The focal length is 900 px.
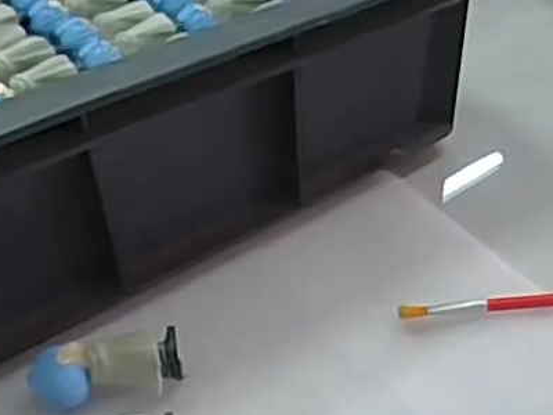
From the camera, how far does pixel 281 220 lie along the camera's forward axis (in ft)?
1.55

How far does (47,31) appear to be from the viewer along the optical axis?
53.3 centimetres

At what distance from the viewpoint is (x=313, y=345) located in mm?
418

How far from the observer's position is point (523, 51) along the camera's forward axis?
62.4 centimetres

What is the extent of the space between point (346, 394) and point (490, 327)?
0.08 m

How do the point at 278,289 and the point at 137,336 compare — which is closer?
the point at 137,336

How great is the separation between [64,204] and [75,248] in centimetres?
2.5

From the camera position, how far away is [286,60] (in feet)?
1.37

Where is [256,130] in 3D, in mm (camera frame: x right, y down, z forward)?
(-9, -36, 441)

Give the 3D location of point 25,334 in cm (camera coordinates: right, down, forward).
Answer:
(-11.5, 5.9, 42.9)

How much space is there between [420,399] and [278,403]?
6.4 cm

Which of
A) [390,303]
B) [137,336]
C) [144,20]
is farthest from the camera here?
[144,20]

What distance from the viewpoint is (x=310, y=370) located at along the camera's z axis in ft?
1.34

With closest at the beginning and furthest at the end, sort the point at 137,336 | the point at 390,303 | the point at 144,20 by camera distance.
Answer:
the point at 137,336 < the point at 390,303 < the point at 144,20

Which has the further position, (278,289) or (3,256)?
(278,289)

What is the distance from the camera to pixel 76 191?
39.4cm

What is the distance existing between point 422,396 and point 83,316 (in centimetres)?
16.6

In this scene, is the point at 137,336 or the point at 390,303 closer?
the point at 137,336

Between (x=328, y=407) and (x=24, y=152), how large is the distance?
0.16 meters

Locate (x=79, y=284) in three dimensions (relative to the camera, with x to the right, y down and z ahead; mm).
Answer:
(-90, 36, 428)

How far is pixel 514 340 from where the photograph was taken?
0.42 metres

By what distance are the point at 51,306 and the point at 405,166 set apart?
21.3cm

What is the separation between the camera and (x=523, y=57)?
61.8 cm
